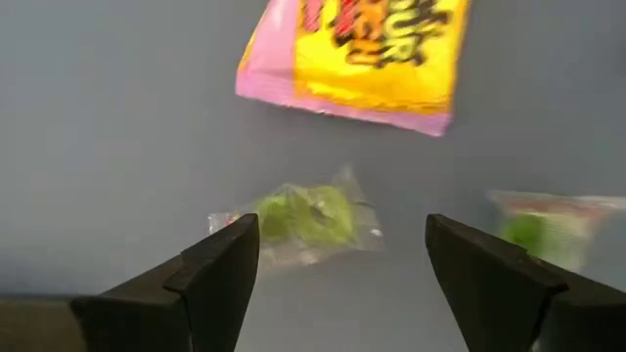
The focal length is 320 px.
The distance from the camera to the spot at (285, 178) is thirteen centimetres.
The z-distance from the camera to the spot at (606, 86) is eleven centimetres.
The distance between the lens and the spot at (577, 23) is eleven centimetres.
